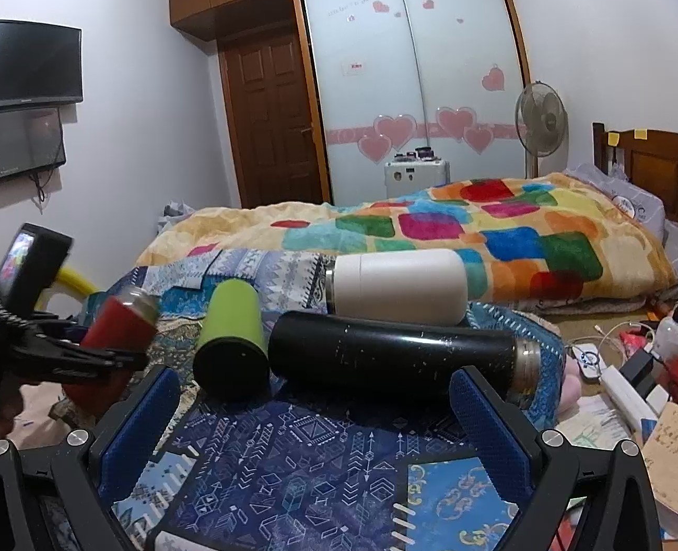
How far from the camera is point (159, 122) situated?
69.90 inches

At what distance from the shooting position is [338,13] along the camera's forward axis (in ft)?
5.527

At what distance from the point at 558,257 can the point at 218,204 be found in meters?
2.600

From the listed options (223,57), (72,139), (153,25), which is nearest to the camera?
(72,139)

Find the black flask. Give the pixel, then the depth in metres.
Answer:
(395,360), 0.213 metres

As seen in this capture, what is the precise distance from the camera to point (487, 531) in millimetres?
123

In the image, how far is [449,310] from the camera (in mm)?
297

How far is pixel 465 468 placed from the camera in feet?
0.559

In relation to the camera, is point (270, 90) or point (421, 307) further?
point (270, 90)

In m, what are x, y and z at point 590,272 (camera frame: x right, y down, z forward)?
(0.582, -0.009, 0.578)

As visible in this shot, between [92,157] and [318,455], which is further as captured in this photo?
[92,157]

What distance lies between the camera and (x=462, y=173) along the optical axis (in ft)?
6.631

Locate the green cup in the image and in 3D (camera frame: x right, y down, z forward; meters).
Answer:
[233,341], at (-0.082, 0.052, 0.239)

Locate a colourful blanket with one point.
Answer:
(479, 236)

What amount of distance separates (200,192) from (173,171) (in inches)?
15.20

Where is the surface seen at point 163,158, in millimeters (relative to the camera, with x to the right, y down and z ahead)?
(-1167, -799, 1843)

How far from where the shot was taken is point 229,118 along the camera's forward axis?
2586 millimetres

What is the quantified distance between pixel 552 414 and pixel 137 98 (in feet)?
7.617

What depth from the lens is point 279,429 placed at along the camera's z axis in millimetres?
220

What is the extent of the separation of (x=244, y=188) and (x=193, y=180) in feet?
2.224

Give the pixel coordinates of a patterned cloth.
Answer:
(322, 461)
